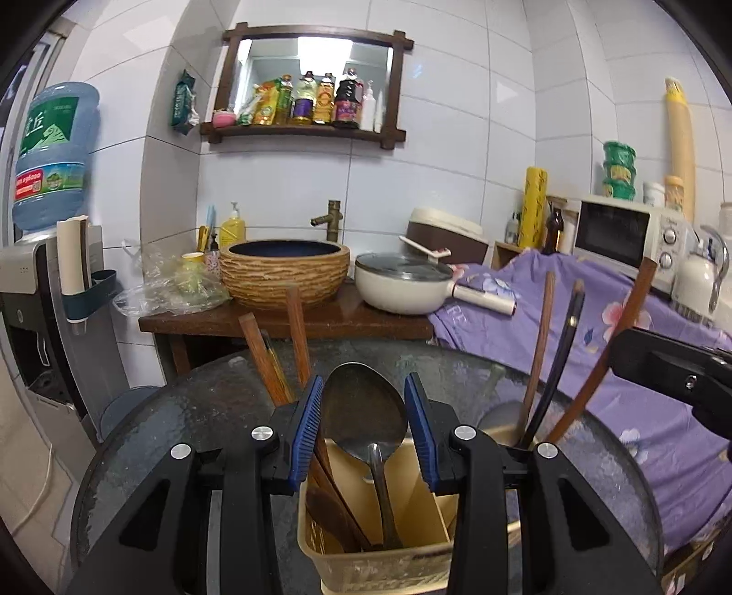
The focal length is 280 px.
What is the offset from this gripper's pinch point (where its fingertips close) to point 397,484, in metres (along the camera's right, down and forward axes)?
(0.021, 0.080, 0.025)

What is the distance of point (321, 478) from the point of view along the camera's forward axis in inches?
4.78

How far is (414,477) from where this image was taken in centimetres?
15.4

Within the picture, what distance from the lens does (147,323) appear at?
575mm

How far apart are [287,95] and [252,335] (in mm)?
1029

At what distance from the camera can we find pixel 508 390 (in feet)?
1.51

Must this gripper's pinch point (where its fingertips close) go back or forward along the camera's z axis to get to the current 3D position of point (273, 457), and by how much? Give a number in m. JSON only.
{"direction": "back", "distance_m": 0.059}

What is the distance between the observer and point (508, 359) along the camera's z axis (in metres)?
0.64

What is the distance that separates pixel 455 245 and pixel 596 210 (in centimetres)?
56.9

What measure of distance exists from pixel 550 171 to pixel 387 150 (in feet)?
2.52

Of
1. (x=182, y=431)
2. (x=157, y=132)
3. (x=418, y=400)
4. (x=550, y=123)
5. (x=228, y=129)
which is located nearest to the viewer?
(x=418, y=400)

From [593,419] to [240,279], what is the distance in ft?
2.73

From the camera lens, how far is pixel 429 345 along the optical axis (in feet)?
2.03

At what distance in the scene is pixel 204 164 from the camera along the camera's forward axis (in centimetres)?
84.9

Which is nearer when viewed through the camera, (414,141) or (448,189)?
(414,141)

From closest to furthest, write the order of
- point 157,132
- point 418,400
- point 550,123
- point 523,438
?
point 418,400 < point 523,438 < point 157,132 < point 550,123

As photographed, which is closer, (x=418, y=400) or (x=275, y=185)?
(x=418, y=400)

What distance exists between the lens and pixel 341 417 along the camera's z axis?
124 millimetres

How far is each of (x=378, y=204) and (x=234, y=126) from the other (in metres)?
0.63

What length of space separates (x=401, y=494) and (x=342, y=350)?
419 mm

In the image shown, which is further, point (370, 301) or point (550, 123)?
point (550, 123)

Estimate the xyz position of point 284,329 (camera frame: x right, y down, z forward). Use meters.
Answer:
(-0.191, 0.050, 0.641)

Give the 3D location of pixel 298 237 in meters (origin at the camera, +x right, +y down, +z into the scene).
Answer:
(-0.254, -0.270, 1.031)

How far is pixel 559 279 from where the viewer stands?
786 millimetres

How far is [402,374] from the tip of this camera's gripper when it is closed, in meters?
0.39

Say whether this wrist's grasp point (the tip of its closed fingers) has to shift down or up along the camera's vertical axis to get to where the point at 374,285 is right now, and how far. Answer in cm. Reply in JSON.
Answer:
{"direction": "up", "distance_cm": 9.3}

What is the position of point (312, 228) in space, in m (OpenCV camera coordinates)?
(-0.200, -0.303, 1.027)
